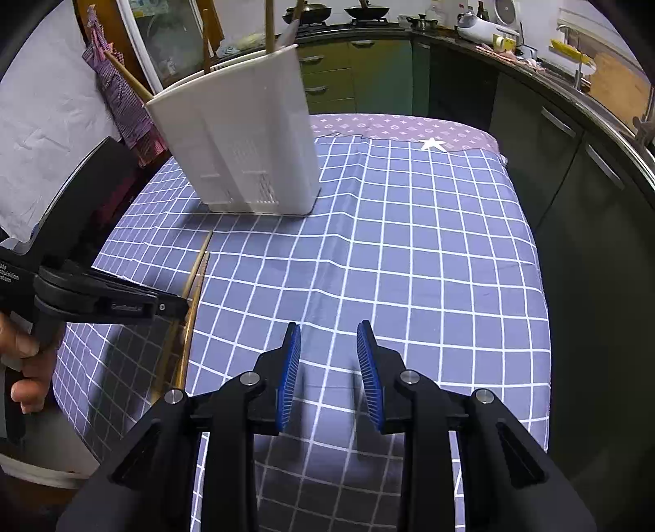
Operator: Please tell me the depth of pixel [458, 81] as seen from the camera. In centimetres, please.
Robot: 75.4 cm
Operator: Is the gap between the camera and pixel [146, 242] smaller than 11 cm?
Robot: no
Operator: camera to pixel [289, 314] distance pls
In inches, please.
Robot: 7.6 in
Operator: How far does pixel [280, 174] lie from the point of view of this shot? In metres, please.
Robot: 0.204 m
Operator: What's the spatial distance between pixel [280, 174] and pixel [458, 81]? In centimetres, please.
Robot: 111.5 cm
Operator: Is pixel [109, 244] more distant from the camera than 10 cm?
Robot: yes
